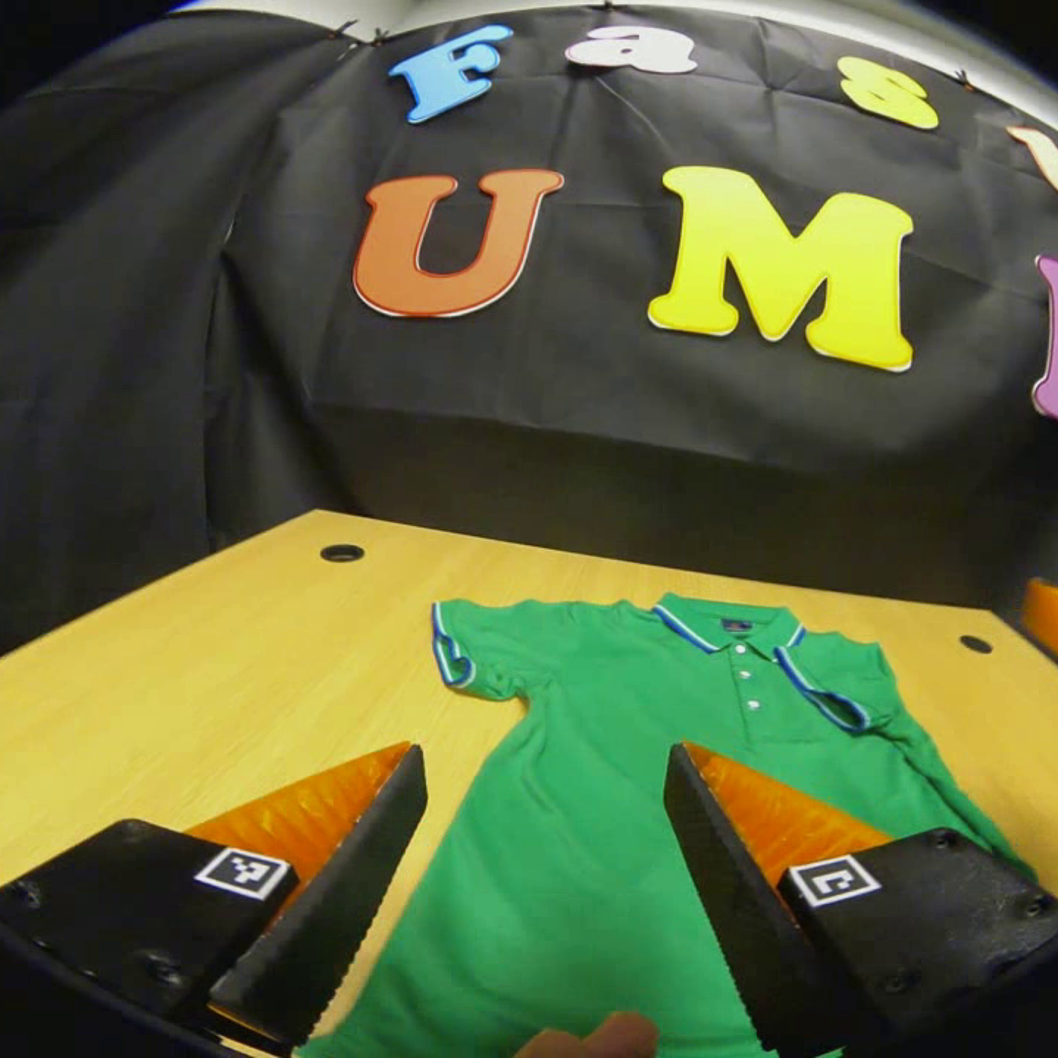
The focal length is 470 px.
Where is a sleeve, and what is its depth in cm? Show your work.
Pixel: (504, 644)
Endpoints: (434, 649), (564, 651)
Size in the image = √((564 − 434)² + (651 − 649)²) = 130 px
Real size ≈ 10.7 cm
Depth = focal length × real size ÷ size in the image = 470 × 10.7 ÷ 130 = 38.7 cm
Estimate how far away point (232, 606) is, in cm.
36.2
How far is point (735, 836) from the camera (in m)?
0.084
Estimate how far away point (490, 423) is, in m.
0.597
